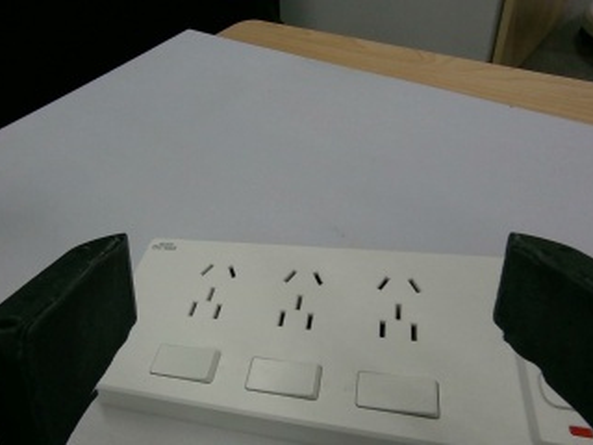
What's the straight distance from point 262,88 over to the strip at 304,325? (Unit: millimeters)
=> 272 millimeters
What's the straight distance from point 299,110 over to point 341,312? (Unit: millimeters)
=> 216 millimeters
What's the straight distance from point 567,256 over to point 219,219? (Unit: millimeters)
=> 212 millimeters
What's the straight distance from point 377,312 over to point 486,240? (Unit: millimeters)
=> 90 millimeters
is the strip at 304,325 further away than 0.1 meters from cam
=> yes
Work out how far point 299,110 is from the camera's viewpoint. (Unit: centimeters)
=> 34.6 centimeters
